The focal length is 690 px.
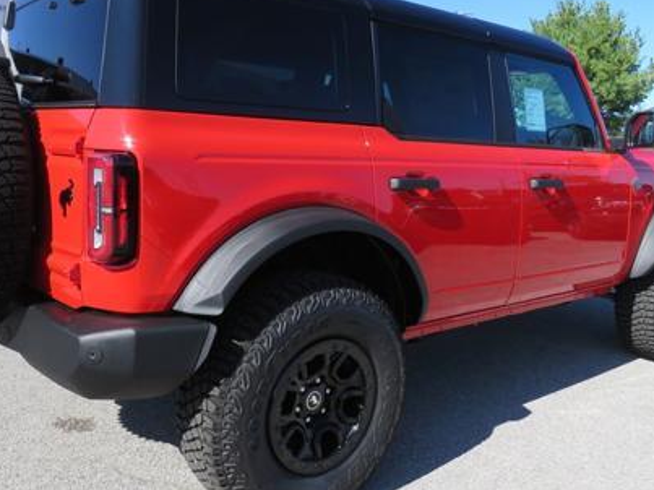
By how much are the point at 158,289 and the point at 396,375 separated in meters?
1.06

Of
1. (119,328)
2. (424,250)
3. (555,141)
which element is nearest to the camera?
(119,328)

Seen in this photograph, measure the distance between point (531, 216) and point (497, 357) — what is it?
4.83ft

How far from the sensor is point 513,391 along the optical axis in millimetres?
3997

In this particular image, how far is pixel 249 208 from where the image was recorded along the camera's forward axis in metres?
2.34

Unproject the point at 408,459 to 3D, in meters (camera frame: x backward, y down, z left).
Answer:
(-3.11, 0.95, -0.36)

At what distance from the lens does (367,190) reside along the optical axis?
2692mm

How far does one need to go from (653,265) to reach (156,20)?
3.40 meters

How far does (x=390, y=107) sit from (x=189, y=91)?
0.97 m

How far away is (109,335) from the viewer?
213 cm

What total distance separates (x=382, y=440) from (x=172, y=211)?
4.15ft

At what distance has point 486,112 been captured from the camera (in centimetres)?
336

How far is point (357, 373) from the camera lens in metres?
2.70

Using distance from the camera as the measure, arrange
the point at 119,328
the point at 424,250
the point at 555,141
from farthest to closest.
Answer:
the point at 555,141
the point at 424,250
the point at 119,328

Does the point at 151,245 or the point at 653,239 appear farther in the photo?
the point at 653,239

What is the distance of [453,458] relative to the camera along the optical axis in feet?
10.3

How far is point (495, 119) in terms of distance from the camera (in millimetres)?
3397

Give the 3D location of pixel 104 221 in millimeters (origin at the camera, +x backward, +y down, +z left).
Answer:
(-2121, -73, 684)

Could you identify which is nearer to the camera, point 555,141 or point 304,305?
point 304,305

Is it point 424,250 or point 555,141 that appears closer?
point 424,250

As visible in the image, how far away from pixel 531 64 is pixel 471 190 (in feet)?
3.44

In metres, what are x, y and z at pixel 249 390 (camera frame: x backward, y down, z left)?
(-2.32, 0.48, 0.26)

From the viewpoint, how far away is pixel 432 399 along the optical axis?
3.81 m
